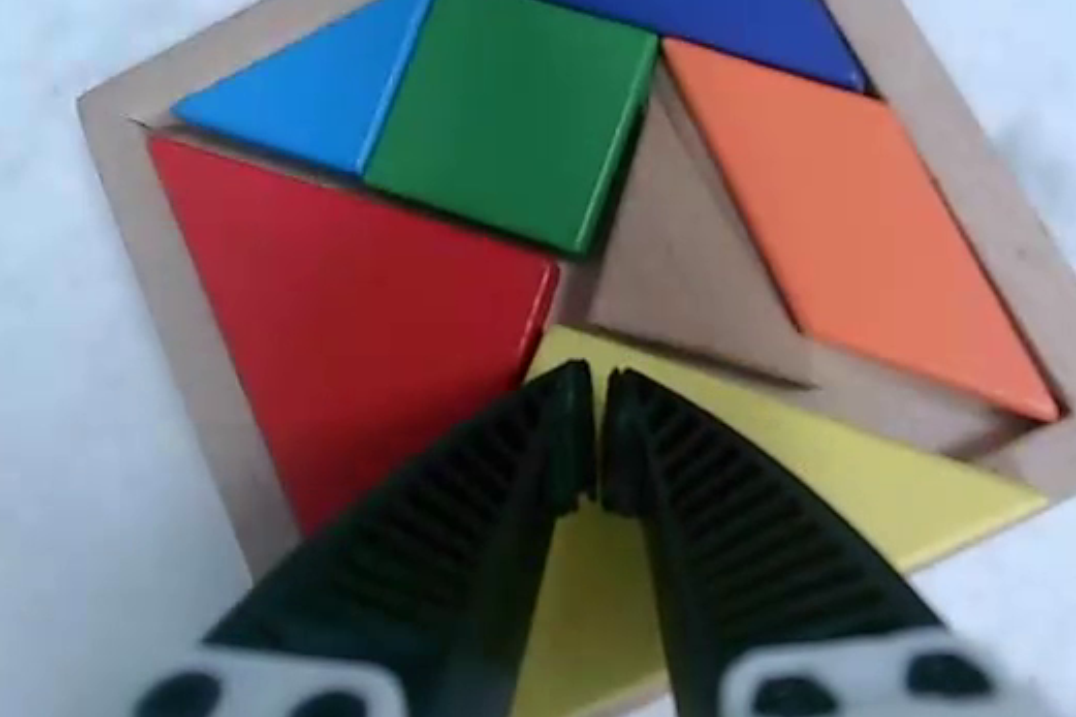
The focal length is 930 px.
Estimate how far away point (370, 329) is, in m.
0.141
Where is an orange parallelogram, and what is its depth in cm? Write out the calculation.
Location: (843, 228)
Opposite edges: (775, 278), (935, 188)
Size in the image = √((935 − 775)² + (278 − 188)²) = 184 px
Real size ≈ 2.7 cm
Distance = focal length × real size / size in the image = 930 × 2.7 / 184 = 13.6 cm
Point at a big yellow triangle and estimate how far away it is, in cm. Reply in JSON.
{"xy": [843, 476], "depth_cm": 12.9}
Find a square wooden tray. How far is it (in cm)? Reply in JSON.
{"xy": [944, 158], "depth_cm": 14.0}
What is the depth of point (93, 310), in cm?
15.4
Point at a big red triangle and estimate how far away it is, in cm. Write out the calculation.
Location: (350, 323)
Opposite edges: (224, 337), (485, 233)
Size in the image = √((485 − 224)² + (337 − 233)²) = 281 px
Real size ≈ 4.3 cm
Distance = focal length × real size / size in the image = 930 × 4.3 / 281 = 14.2 cm
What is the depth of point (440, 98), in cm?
14.6
